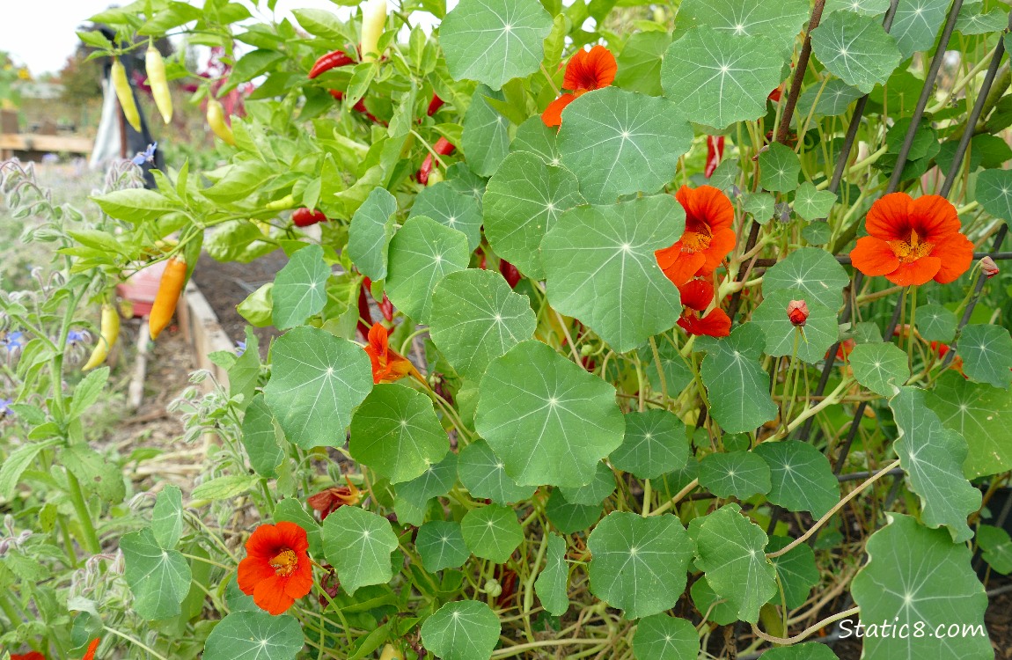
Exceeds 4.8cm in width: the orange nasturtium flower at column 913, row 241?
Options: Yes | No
Yes
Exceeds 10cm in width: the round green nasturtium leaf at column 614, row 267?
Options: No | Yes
No
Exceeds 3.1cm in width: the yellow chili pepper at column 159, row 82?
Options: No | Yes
No
